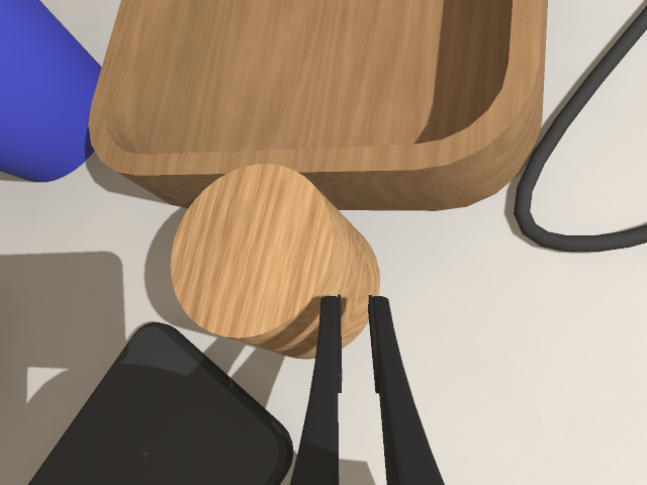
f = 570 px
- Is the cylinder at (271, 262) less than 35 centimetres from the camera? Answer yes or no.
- yes
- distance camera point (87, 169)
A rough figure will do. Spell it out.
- twenty-five centimetres
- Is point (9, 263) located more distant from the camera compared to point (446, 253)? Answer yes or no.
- yes
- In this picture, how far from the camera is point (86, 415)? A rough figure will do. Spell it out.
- twenty centimetres
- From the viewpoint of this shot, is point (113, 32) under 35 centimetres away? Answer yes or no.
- yes
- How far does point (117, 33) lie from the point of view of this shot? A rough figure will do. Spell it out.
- twenty-two centimetres
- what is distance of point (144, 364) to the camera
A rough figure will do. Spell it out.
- twenty centimetres
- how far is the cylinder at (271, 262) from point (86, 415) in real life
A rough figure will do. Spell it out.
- ten centimetres
